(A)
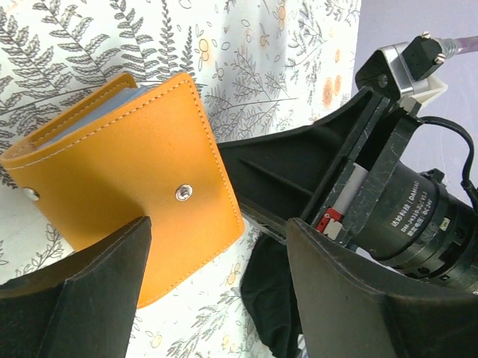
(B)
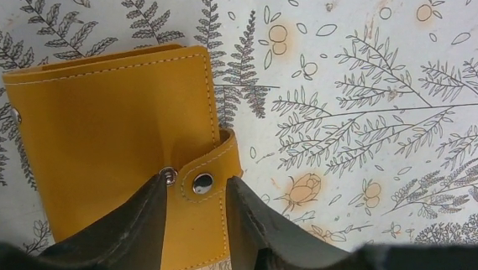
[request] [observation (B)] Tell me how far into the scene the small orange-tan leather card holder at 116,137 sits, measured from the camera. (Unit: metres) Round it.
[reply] 0.14 metres.
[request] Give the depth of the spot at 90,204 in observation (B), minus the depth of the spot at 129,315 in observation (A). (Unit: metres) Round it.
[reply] 0.03 metres.
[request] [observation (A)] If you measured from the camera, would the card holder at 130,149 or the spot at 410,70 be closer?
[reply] The card holder at 130,149.
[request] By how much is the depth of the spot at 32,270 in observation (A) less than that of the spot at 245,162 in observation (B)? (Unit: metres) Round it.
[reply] 0.05 metres.
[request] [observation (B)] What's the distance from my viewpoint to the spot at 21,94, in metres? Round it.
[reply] 0.12 metres.
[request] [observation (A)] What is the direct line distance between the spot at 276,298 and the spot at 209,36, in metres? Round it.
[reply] 0.23 metres.
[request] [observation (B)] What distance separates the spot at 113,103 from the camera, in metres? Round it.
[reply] 0.13 metres.
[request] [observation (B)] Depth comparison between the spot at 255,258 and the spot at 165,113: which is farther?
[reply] The spot at 165,113.
